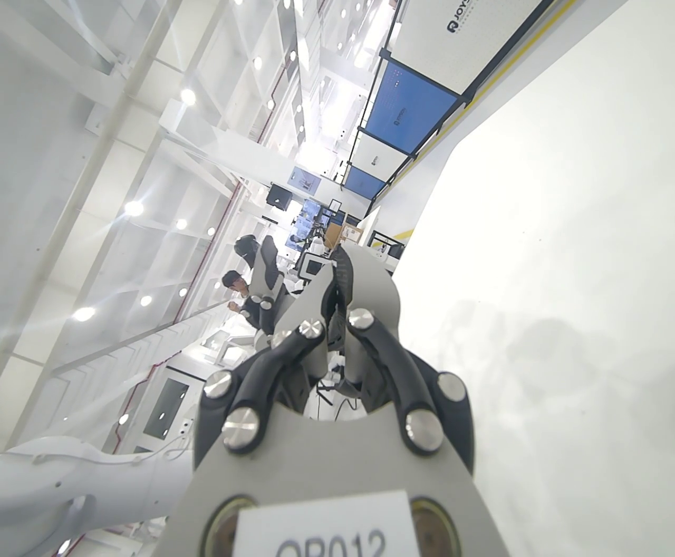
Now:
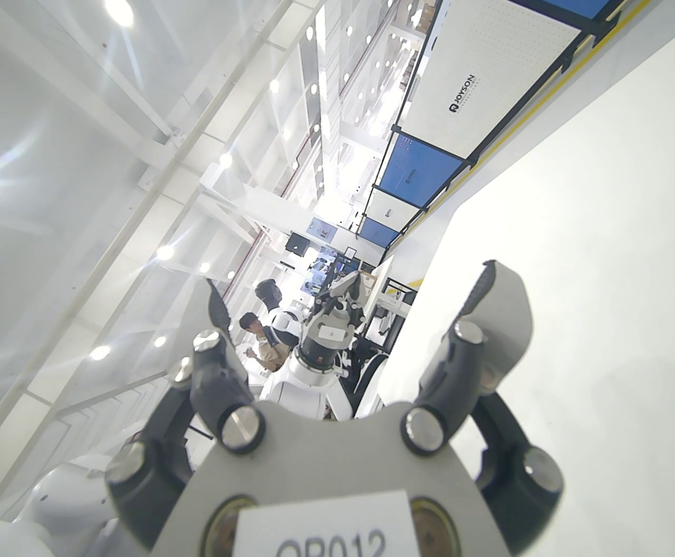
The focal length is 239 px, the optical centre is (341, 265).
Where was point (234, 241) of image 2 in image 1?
[210, 194]
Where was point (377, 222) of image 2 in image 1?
[363, 171]
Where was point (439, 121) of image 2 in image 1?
[434, 44]
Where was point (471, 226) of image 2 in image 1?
[469, 165]
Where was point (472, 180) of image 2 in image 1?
[465, 121]
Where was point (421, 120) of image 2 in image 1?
[413, 43]
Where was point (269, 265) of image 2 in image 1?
[251, 220]
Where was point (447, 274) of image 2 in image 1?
[438, 223]
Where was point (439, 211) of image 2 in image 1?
[429, 158]
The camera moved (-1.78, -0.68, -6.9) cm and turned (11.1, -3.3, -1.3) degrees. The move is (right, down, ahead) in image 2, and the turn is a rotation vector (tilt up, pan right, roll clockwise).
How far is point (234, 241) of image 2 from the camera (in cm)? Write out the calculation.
Same point in image 1: (210, 194)
Lens distortion: small
Corrected for the turn = (210, 194) rotated by (-11.1, 3.3, 1.3) degrees = (233, 241)
Parallax in x = 233 - 234 = -1 px, too small to triangulate
Depth by eye ≈ 725.4 cm
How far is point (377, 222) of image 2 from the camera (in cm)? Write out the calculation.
Same point in image 1: (363, 171)
Lens distortion: small
Corrected for the turn = (363, 171) rotated by (-11.1, 3.3, 1.3) degrees = (377, 221)
Parallax in y = 221 - 222 = -1 px, too small to triangulate
Depth by eye ≈ 548.6 cm
